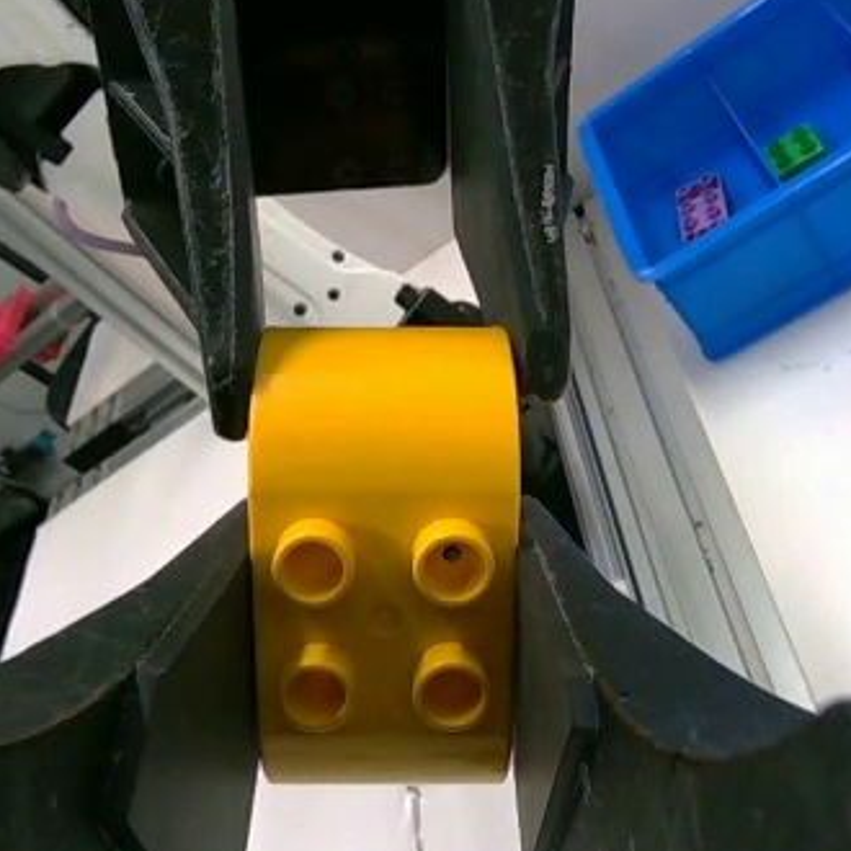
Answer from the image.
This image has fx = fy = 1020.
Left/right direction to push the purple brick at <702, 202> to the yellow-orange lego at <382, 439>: left.
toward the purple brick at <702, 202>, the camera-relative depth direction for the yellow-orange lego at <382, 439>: farther
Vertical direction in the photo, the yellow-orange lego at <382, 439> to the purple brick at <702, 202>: up.
